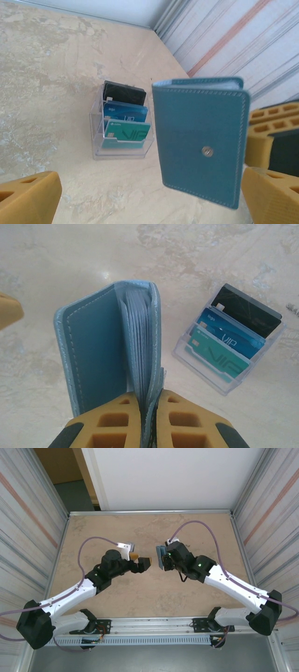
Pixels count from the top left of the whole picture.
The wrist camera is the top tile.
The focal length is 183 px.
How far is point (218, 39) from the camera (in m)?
0.672
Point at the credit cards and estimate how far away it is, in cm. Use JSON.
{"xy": [124, 123], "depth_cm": 32.0}
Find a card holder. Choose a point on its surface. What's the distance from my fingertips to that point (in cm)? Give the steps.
Where the fingertips would meet: pixel (149, 177), depth: about 9.4 cm
Card holder: pixel (201, 140), depth: about 14.6 cm
Forward = object depth - fingertip depth = 14.6 - 9.4 = 5.2 cm
Right of the fingertips: about 4.2 cm
Down from the fingertips: about -1.0 cm
Straight-line distance = sqrt(forward^2 + right^2 + down^2) = sqrt(5.2^2 + 4.2^2 + (-1.0)^2) = 6.8 cm
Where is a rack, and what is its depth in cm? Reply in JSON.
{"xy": [96, 126], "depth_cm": 34.1}
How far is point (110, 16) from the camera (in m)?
0.698
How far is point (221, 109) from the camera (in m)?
0.129
